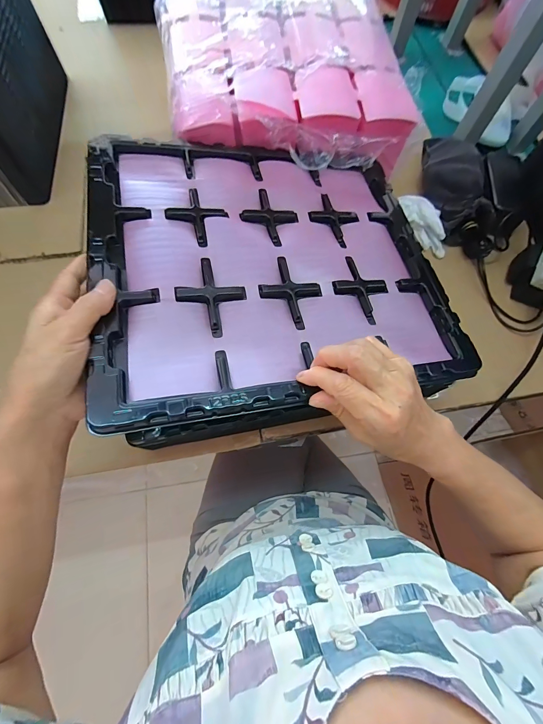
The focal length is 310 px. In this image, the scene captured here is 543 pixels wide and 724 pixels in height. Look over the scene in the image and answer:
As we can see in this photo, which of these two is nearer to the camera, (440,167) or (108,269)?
(108,269)

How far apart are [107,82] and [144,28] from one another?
172mm

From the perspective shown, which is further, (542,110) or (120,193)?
(542,110)

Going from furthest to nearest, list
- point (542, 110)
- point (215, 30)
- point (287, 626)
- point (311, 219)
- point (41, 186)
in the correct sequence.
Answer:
point (542, 110)
point (41, 186)
point (215, 30)
point (311, 219)
point (287, 626)

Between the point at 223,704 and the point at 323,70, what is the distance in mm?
615

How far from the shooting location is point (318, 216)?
0.374 m

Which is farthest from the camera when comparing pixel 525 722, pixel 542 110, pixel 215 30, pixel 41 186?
pixel 542 110

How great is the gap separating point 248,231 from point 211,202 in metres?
0.056

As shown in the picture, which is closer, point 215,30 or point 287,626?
point 287,626

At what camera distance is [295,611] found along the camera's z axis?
0.219 meters

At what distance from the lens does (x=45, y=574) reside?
27.4 cm

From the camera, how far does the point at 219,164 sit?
0.385m

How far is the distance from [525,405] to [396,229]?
0.973 meters

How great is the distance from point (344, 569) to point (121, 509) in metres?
0.938

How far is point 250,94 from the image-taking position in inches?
15.06

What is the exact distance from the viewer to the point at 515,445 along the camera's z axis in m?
0.732

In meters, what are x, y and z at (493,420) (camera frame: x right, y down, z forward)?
(0.810, 0.212, 1.138)

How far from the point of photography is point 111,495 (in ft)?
3.176

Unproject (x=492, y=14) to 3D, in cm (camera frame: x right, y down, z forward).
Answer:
(48.9, -77.0, 69.0)

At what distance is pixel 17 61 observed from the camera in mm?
447

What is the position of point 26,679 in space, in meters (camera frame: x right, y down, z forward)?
(-0.198, 0.257, 0.252)

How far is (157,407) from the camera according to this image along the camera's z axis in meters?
0.243

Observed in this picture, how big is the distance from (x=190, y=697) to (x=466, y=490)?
264mm
